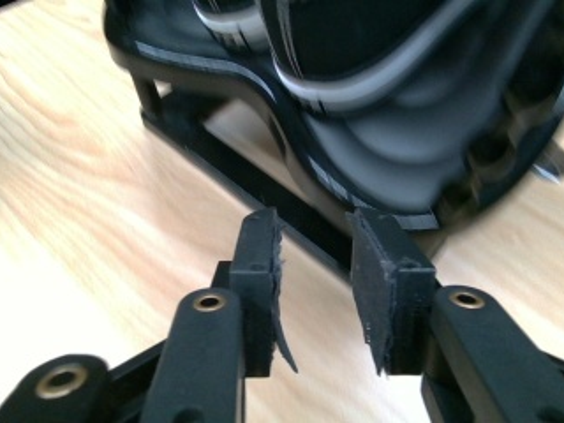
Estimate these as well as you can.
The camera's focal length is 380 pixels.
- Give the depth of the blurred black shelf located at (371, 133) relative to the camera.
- 0.198 m
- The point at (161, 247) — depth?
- 0.279 m
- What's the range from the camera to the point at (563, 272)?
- 0.270 m
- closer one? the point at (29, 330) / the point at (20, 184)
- the point at (29, 330)
